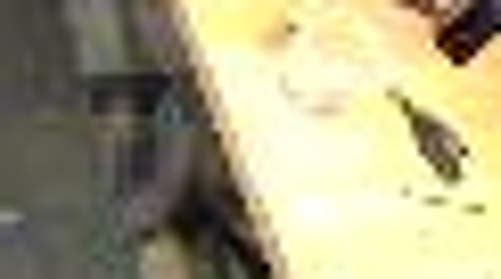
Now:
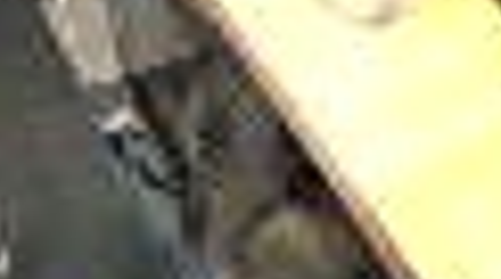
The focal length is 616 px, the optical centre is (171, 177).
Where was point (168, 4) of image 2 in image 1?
[123, 24]
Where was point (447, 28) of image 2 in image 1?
[367, 132]
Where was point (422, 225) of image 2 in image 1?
[315, 276]
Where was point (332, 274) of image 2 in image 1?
out of view
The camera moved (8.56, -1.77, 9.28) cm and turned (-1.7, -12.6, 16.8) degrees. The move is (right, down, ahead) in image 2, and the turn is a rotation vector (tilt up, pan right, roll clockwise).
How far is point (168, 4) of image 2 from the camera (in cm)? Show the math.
In image 1: (123, 24)
Lens distortion: small
Without the rotation = (123, 24) rotated by (1.7, 12.6, -16.8) degrees = (212, 6)
Shift in x = 212 − 168 = 44 px
Pixels from centre = 212 − 171 = 41 px
Depth = (focal length × move right − pixels from centre × move ahead) / shift = (616 × 8.56 − 41 × 9.28) / 44 = (5272.96 − 380.48) / 44 = 4892.48 / 44 = 111.2 cm
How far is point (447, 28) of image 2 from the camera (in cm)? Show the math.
In image 1: (367, 132)
Lens distortion: too large to triangulate
Depth ≈ 51.2 cm
